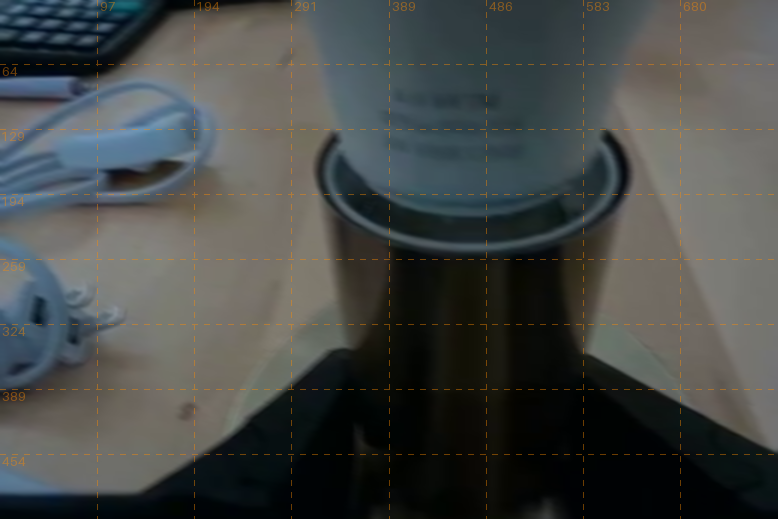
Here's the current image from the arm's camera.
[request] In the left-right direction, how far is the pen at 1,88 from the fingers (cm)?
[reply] Left 24.0 centimeters.
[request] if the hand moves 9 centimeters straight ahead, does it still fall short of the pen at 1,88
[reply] Yes.
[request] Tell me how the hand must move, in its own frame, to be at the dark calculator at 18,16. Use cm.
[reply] Left 25.6 centimeters, then up 9.2 centimeters, then forward 28.4 centimeters.
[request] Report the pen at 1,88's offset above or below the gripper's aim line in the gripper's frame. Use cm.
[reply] Up 5.0 centimeters.
